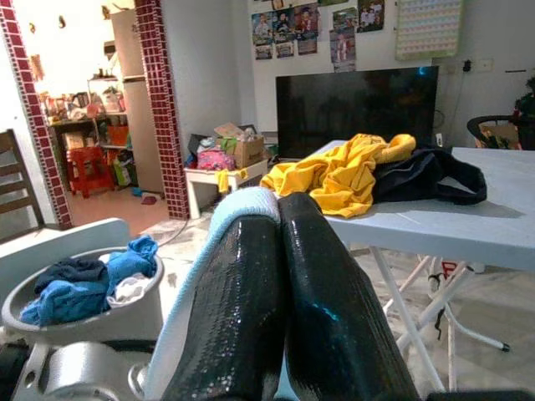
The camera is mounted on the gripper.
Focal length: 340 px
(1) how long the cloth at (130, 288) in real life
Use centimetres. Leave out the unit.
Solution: 11.1
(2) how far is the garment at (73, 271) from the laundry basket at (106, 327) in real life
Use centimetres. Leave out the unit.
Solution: 14.8
